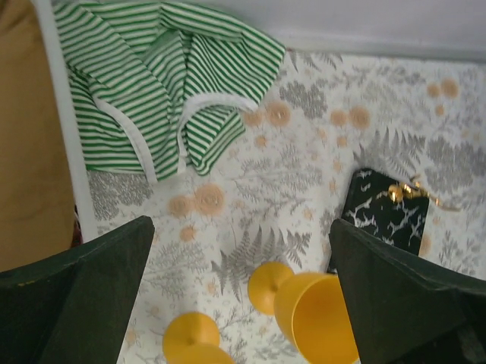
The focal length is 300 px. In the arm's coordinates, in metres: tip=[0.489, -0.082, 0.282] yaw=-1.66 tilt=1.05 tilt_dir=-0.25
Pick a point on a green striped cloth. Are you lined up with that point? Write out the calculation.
Green striped cloth: pixel (164, 72)
Where the gripper would land if lowered vertically: (188, 229)
Error right in the image ≈ -0.041 m
Error up in the image ≈ 0.210 m
Image right, in the arm's axes = (cos(yaw), sin(yaw)) = (cos(-1.66), sin(-1.66)) = (-0.089, -0.996)
Image up, in the arm's axes = (-sin(yaw), cos(yaw)) = (0.996, -0.089)
Move = error right * image right + error up * image up = -0.041 * (-0.089, -0.996) + 0.210 * (0.996, -0.089) = (0.213, 0.022) m
Target = tip + move = (0.489, -0.082) + (0.213, 0.022) = (0.702, -0.060) m
Length of the move = sqrt(0.213^2 + 0.022^2) = 0.214 m
Lined up (within 0.02 m)? 0.214 >= 0.02, so no
